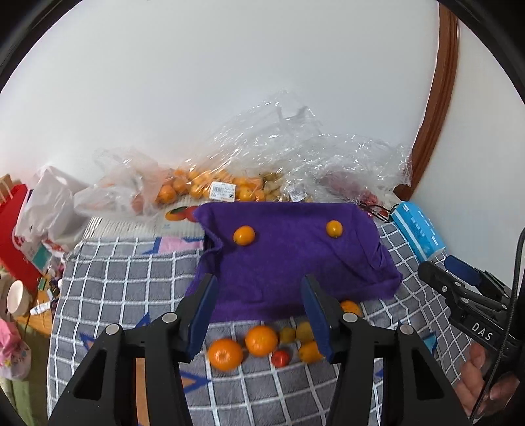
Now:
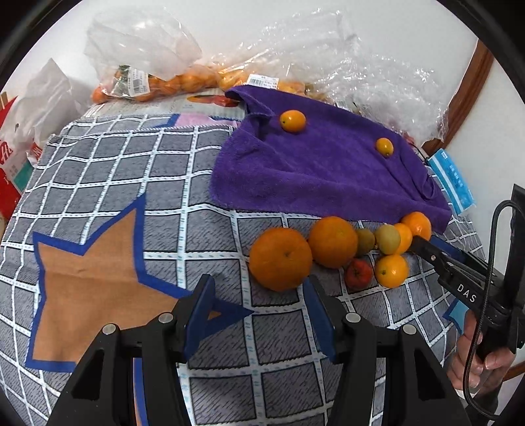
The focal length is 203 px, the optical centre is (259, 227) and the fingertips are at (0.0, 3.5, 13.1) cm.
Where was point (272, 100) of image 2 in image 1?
[228, 216]
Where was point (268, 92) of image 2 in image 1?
[225, 208]
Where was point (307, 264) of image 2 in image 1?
[238, 358]
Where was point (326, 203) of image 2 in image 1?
[259, 315]
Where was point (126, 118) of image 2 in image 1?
[122, 242]
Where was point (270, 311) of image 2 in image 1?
[223, 379]
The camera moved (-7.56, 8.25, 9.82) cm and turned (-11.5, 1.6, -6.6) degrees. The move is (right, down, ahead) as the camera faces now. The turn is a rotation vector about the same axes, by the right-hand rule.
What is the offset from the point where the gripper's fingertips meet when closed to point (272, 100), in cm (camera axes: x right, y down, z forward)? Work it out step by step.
Same point in image 1: (228, 216)
Lens distortion: too large to triangulate
Depth by eye ≈ 25.5 cm
Right of the camera ≈ 1.9 cm
Down from the camera ≈ -18.8 cm
From the fingertips = (right, down, depth) - fingertips = (1.9, -18.8, 25.5) - (0.0, 3.5, 13.1) = (1.9, -22.3, 12.4) cm
Between the fingers? no
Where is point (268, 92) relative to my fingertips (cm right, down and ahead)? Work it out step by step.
Same point in image 1: (225, 208)
Lens distortion: too large to triangulate
Depth by eye ≈ 25.1 cm
Right of the camera ≈ 1.4 cm
Down from the camera ≈ -20.1 cm
From the fingertips = (right, down, depth) - fingertips = (1.4, -20.1, 25.1) - (0.0, 3.5, 13.1) = (1.4, -23.6, 12.0) cm
Between the fingers? no
